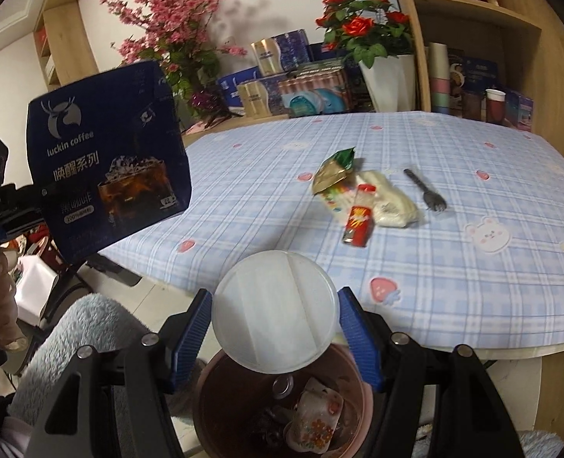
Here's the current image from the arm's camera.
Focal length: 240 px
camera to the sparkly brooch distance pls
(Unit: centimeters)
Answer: I don't see a sparkly brooch.
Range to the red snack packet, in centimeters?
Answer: That's 24.5 centimetres.
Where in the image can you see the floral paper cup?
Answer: (313, 422)
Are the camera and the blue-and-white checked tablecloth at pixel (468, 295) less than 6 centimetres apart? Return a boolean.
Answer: False
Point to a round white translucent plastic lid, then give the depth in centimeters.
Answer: (274, 310), 10.7 centimetres
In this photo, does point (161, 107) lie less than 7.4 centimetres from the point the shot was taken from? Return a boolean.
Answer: False
